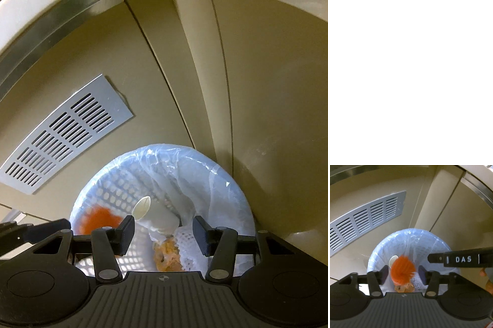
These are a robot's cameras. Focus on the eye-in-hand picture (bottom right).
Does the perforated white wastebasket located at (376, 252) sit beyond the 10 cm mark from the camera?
Yes.
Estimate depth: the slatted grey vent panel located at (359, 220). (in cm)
Maybe 16.0 cm.
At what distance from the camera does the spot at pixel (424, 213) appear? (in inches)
Maybe 13.2 in.
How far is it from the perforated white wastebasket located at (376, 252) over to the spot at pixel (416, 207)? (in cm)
19.4 cm or so.
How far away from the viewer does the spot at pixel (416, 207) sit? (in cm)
Around 29.1 cm.
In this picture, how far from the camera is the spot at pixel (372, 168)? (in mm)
Approximately 92 mm.
